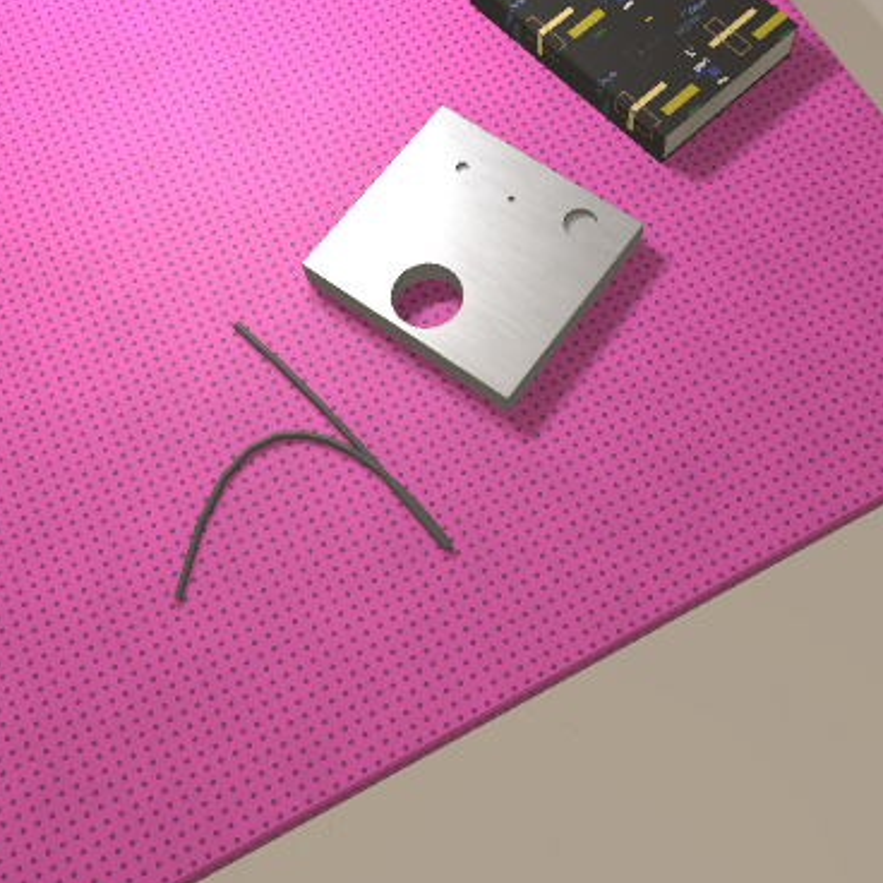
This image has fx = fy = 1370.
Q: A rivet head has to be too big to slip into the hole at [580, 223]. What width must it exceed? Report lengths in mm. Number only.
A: 25
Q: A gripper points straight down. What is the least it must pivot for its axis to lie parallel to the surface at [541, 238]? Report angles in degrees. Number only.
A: 90
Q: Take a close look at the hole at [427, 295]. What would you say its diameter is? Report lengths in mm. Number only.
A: 52
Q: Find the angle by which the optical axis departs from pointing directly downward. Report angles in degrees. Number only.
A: 22
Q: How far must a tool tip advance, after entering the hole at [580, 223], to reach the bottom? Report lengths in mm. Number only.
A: 6
